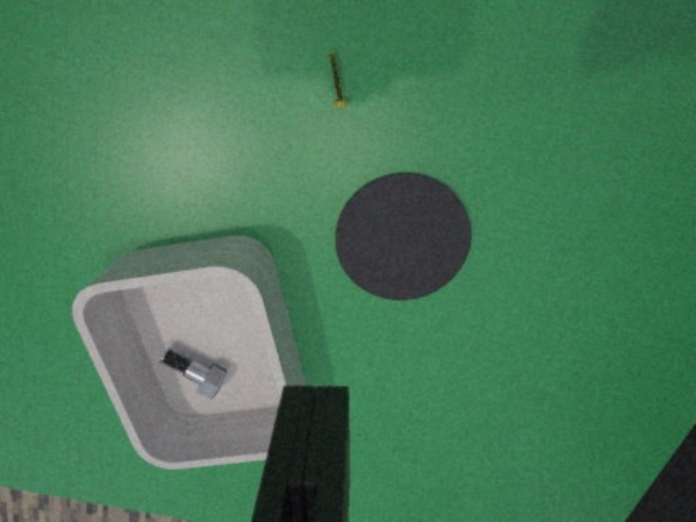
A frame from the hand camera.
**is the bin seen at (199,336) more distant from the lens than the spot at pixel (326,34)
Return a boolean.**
true

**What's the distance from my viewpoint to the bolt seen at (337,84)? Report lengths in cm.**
roughly 31.1 centimetres

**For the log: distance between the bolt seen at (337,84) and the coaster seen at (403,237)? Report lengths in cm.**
roughly 11.8 centimetres

